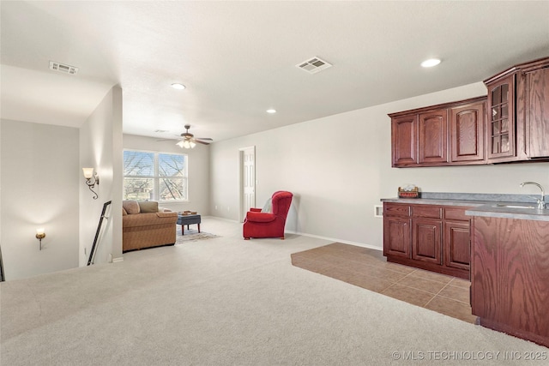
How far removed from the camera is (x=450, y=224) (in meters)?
3.30

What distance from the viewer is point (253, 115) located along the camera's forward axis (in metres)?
5.42

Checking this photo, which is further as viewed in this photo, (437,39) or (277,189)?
(277,189)

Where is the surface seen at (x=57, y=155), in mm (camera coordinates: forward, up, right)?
(6352, 673, -5313)

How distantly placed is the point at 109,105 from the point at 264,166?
3.85m

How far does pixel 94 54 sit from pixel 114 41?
468 millimetres

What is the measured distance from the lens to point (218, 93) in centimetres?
405

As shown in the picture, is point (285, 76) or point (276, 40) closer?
point (276, 40)

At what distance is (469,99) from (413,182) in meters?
1.41

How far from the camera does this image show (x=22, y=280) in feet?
10.3

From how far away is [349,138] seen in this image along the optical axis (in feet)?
16.6

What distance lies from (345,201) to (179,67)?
3.69 metres

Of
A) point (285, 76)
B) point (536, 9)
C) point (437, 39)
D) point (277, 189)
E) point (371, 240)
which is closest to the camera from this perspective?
point (536, 9)

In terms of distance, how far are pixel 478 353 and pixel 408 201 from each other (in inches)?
86.4

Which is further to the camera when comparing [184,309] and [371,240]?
[371,240]

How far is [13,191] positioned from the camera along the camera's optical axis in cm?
581

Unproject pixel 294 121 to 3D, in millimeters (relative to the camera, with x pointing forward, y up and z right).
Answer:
(5918, 1411, 461)

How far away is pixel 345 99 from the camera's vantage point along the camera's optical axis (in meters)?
4.38

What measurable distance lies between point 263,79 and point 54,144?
593cm

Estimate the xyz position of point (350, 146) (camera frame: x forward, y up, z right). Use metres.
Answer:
(5.04, 0.72, 1.48)

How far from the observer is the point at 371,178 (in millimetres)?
4727

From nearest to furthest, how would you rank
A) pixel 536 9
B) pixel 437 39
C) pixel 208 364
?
1. pixel 208 364
2. pixel 536 9
3. pixel 437 39

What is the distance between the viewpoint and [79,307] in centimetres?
247
